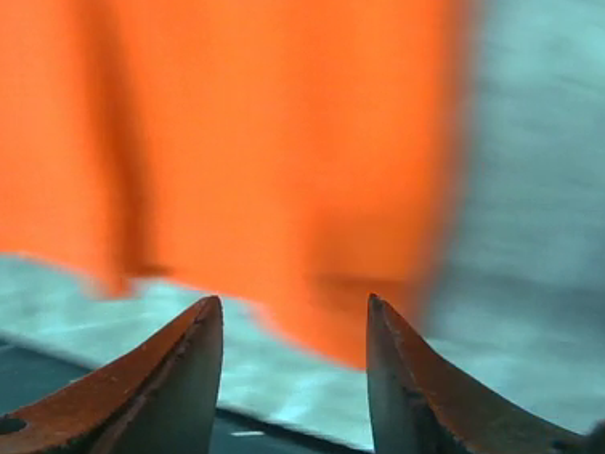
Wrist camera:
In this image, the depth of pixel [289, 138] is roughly 17 centimetres.
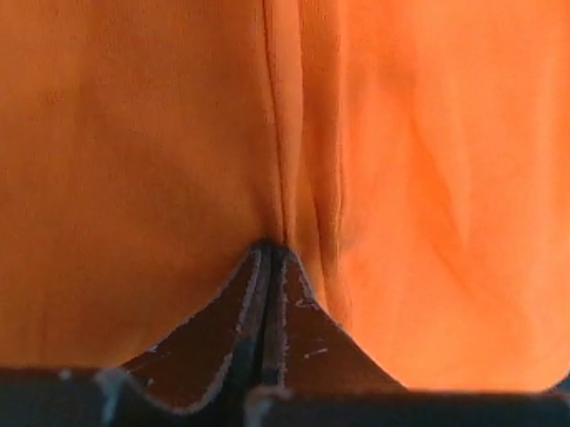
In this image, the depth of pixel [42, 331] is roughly 13 centimetres.
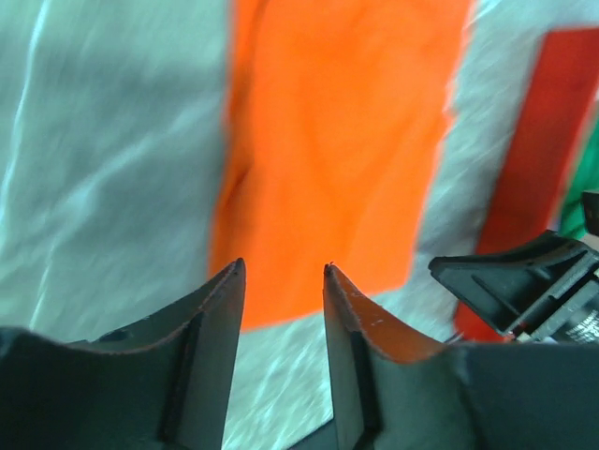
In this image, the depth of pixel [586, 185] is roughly 46 centimetres.
